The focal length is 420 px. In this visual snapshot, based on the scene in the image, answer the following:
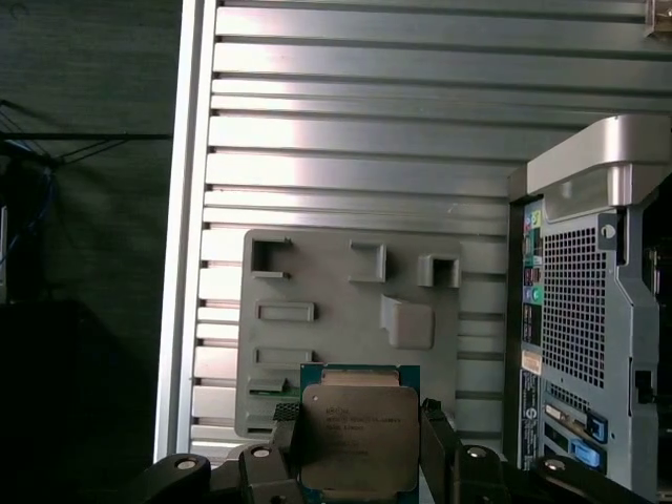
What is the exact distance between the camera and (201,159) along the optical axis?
43.2cm

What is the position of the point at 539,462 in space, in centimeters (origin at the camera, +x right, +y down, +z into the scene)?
(5.4, 5.4, 10.9)

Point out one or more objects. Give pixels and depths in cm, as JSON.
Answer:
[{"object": "grey fixture plate", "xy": [347, 306], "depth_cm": 41.7}, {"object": "cpu", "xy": [353, 436], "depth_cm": 15.0}]

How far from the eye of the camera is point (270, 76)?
0.44m

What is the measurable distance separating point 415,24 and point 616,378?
37.9cm

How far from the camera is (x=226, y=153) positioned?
43.7 cm

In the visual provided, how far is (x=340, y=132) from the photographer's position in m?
0.43

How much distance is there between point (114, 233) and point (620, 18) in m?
1.30

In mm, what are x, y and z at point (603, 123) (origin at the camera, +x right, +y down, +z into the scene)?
(173, -85, 265)

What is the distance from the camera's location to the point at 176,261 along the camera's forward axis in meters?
0.43

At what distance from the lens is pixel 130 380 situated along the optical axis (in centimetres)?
125.0

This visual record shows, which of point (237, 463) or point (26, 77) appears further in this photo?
point (26, 77)

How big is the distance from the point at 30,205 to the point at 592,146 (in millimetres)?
1480

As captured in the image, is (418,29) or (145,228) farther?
(145,228)

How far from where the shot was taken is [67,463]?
4.091 feet

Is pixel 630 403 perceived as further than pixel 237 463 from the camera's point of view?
Yes

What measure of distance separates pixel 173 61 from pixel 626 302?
55.24 inches

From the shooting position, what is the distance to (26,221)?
4.117ft
